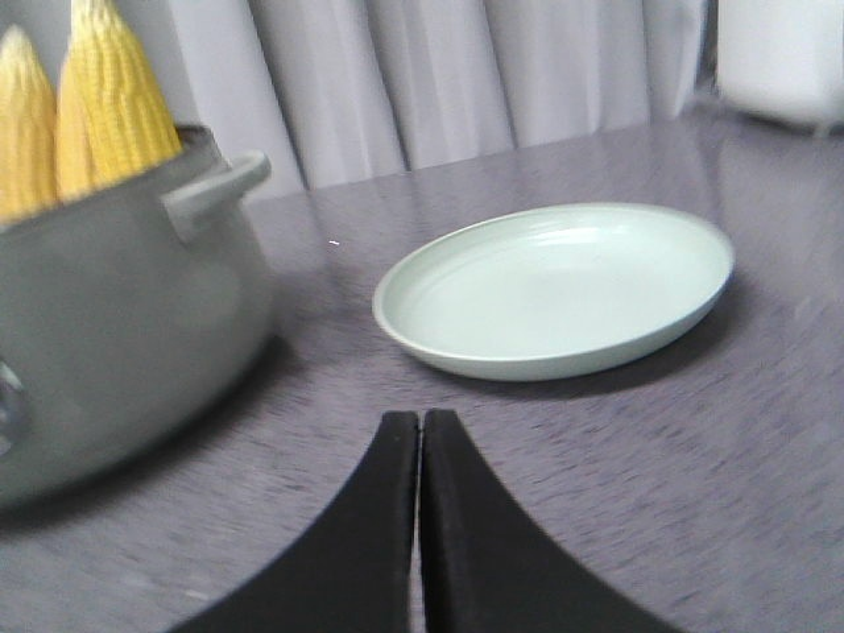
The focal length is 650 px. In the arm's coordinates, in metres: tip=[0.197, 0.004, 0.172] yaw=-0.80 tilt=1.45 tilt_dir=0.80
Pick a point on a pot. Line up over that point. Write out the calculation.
Pot: at (136, 297)
Going straight down, the gripper lands: below the picture
Error right in the picture ≈ -0.142 m
Error up in the picture ≈ 0.178 m
Picture right, in the arm's axes = (cos(yaw), sin(yaw)) = (cos(-0.80), sin(-0.80)) = (0.697, -0.717)
Picture up, in the arm's axes = (-sin(yaw), cos(yaw)) = (0.717, 0.697)
Move = error right × picture right + error up × picture up = -0.142 × (0.697, -0.717) + 0.178 × (0.717, 0.697) = (0.029, 0.226) m
Goal = tip + move = (0.197, 0.004) + (0.029, 0.226) = (0.226, 0.230) m
Distance to move = √(0.029² + 0.226²) = 0.228 m
Already lined up (within 0.02 m)? 0.228 ≥ 0.02, so no
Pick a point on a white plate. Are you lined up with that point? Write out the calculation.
White plate: at (567, 290)
Going straight down, the gripper lands: below the picture
Error right in the picture ≈ 0.062 m
Error up in the picture ≈ 0.255 m
Picture right, in the arm's axes = (cos(yaw), sin(yaw)) = (cos(-0.80), sin(-0.80)) = (0.697, -0.717)
Picture up, in the arm's axes = (-sin(yaw), cos(yaw)) = (0.717, 0.697)
Move = error right × picture right + error up × picture up = 0.062 × (0.697, -0.717) + 0.255 × (0.717, 0.697) = (0.226, 0.133) m
Goal = tip + move = (0.197, 0.004) + (0.226, 0.133) = (0.423, 0.137) m
Distance to move = √(0.226² + 0.133²) = 0.262 m
Lined up (within 0.02 m)? 0.262 ≥ 0.02, so no
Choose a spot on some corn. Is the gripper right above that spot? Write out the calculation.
Corn: at (28, 99)
Going straight down, the gripper lands: below the picture
Error right in the picture ≈ -0.243 m
Error up in the picture ≈ 0.344 m
Picture right, in the arm's axes = (cos(yaw), sin(yaw)) = (cos(-0.80), sin(-0.80)) = (0.697, -0.717)
Picture up, in the arm's axes = (-sin(yaw), cos(yaw)) = (0.717, 0.697)
Move = error right × picture right + error up × picture up = -0.243 × (0.697, -0.717) + 0.344 × (0.717, 0.697) = (0.077, 0.414) m
Goal = tip + move = (0.197, 0.004) + (0.077, 0.414) = (0.274, 0.418) m
Distance to move = √(0.077² + 0.414²) = 0.421 m
Lined up (within 0.02 m)? 0.421 ≥ 0.02, so no
